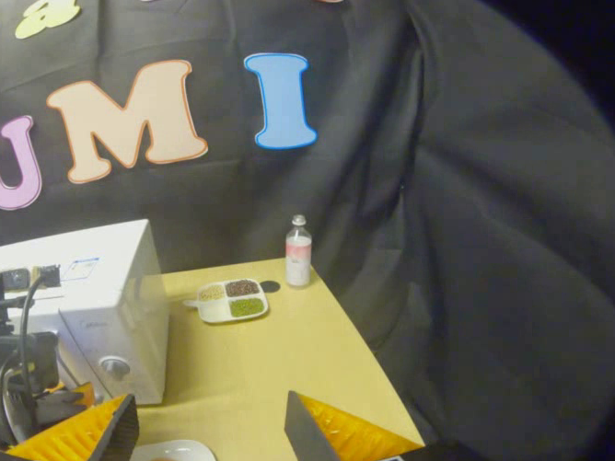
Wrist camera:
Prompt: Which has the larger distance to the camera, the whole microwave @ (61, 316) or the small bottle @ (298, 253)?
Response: the small bottle

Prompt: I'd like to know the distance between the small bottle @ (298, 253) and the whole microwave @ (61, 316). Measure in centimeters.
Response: 50.9 cm

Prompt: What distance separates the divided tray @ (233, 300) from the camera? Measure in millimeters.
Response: 639 mm

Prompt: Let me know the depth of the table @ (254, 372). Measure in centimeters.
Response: 45.1 cm

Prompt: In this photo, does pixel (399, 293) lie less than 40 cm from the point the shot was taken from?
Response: no

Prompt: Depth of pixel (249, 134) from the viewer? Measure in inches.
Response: 26.5 in

